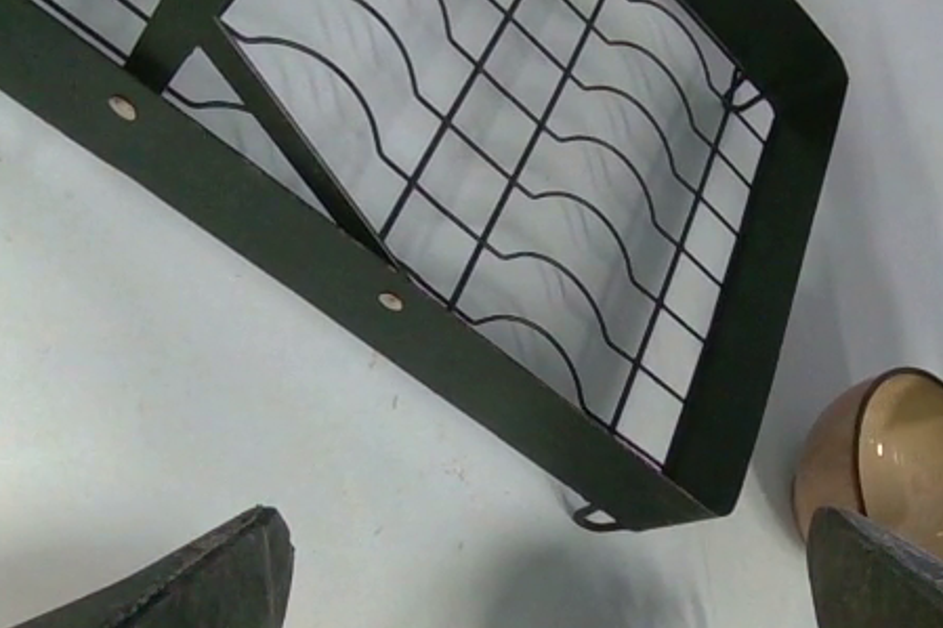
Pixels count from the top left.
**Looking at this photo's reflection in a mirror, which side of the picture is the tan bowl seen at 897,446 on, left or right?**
Left

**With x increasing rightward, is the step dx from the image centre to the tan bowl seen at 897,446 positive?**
Yes

